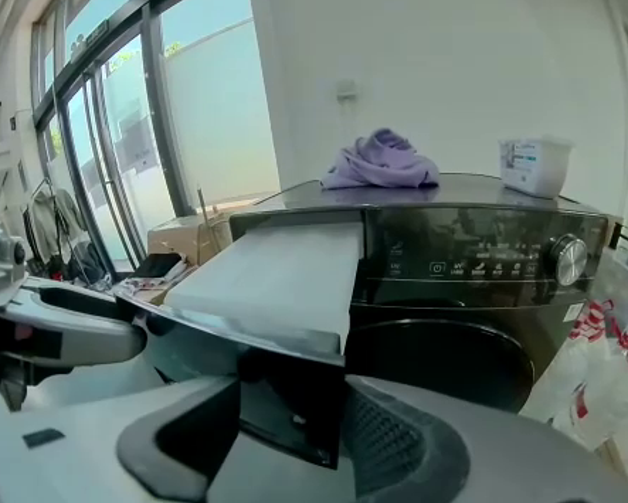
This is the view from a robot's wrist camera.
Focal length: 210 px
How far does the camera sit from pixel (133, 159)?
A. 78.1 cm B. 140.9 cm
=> B.
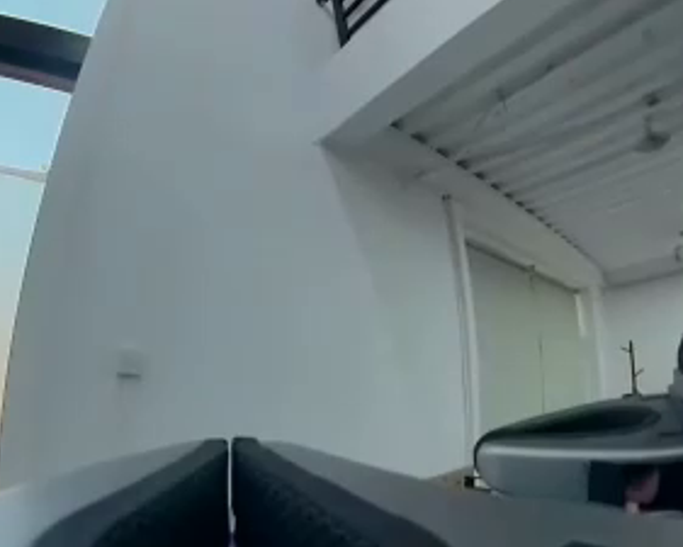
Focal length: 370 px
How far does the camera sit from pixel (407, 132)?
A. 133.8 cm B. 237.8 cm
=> B.
